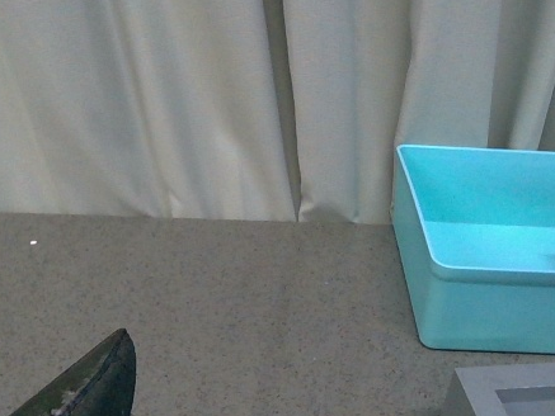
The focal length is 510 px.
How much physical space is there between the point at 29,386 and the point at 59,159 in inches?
11.72

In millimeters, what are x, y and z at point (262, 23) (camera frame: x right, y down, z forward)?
(-15, -190, 541)

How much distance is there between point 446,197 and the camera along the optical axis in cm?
62.7

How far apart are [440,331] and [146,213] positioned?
15.48 inches

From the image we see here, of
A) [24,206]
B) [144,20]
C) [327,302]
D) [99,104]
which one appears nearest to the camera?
[327,302]

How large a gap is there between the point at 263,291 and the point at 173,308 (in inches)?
3.71

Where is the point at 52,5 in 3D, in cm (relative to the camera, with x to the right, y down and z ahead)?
(-22.8, -20.5, 53.6)

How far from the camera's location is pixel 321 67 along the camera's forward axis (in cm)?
53.8

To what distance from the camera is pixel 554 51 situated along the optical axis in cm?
53.3

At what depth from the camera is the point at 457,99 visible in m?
0.56

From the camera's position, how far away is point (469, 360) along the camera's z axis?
44.4cm

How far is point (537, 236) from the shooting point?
625 millimetres

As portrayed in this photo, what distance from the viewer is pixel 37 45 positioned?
0.55 m

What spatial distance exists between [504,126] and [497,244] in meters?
0.14

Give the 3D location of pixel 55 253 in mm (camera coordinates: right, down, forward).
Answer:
(-256, 52, 588)

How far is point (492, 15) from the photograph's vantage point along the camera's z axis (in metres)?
0.51

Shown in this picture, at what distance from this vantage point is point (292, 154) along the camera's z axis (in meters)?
0.61

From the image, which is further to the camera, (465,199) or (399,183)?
(465,199)

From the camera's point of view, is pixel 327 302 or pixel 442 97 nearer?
pixel 327 302

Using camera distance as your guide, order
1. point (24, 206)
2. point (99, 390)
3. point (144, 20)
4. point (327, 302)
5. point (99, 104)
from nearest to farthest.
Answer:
point (99, 390)
point (327, 302)
point (144, 20)
point (99, 104)
point (24, 206)

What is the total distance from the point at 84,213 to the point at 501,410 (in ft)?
1.78

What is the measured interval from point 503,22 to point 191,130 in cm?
35.9
